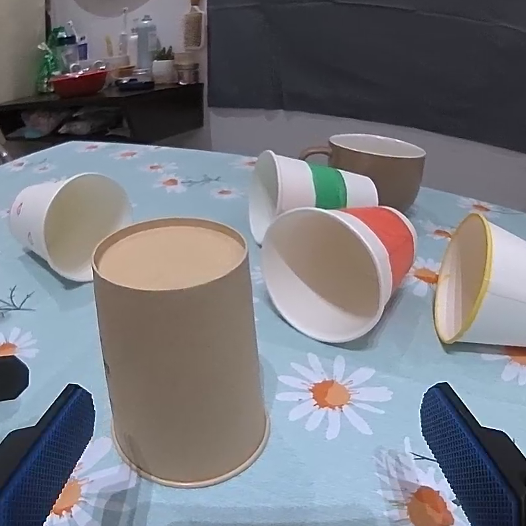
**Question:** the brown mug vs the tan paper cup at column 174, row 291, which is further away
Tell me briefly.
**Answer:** The brown mug, I'd say.

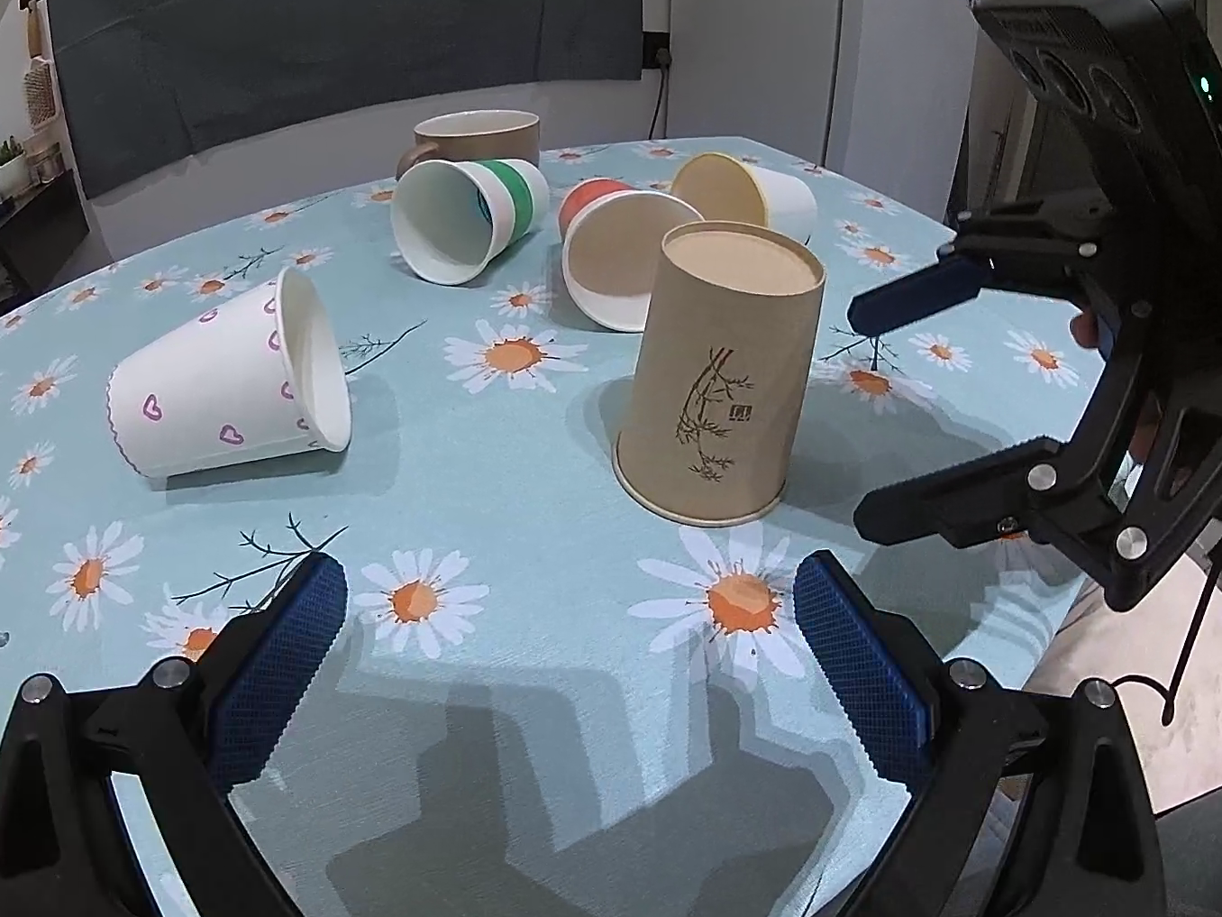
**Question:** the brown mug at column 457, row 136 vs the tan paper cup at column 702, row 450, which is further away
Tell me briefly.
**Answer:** The brown mug, I'd say.

